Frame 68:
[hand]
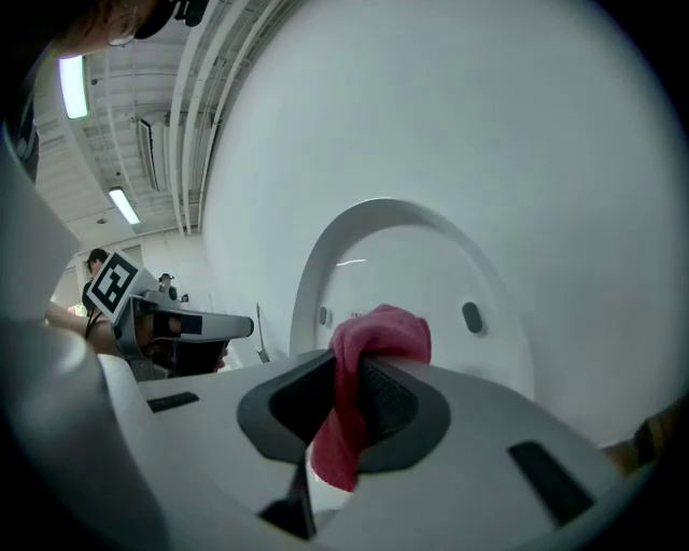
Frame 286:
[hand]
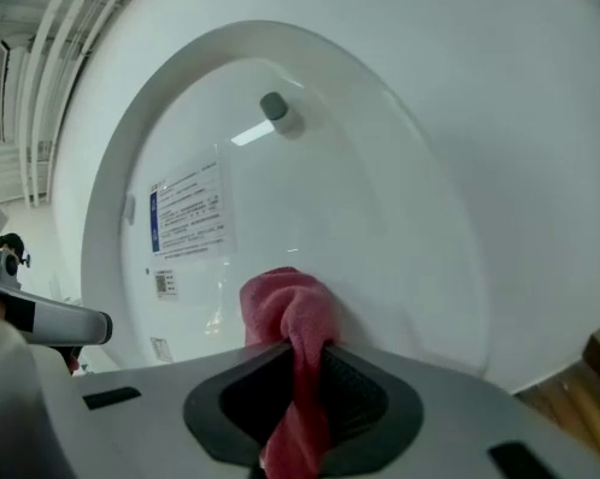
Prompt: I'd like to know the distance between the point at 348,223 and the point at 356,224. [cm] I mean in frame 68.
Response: distance from the point at 348,223 to the point at 356,224 is roughly 1.3 centimeters

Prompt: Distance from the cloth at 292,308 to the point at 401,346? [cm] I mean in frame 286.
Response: Measured in 3D, the distance from the point at 401,346 to the cloth at 292,308 is 9.2 centimeters.

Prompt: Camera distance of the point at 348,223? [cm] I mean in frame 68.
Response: The point at 348,223 sits 27.8 centimeters from the camera.

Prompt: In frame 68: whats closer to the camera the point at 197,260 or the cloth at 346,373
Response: Of the point at 197,260 and the cloth at 346,373, the camera is closer to the cloth at 346,373.

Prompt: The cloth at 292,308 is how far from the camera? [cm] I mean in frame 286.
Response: The depth of the cloth at 292,308 is 10.5 centimeters.

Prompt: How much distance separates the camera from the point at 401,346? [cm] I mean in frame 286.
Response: The point at 401,346 lies at roughly 11.5 centimeters from the camera.

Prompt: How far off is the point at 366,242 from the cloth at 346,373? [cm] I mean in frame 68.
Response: The segment joining the cloth at 346,373 and the point at 366,242 has a length of 21.7 centimeters.

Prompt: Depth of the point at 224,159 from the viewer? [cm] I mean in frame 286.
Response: The point at 224,159 has a depth from the camera of 16.8 centimeters.

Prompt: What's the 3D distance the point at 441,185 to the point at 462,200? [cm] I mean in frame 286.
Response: From the point at 441,185 to the point at 462,200 it is 1.9 centimeters.

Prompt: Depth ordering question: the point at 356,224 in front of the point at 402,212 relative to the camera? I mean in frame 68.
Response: No

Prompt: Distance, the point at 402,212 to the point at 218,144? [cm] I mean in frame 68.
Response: The distance of the point at 402,212 from the point at 218,144 is about 215.7 centimeters.

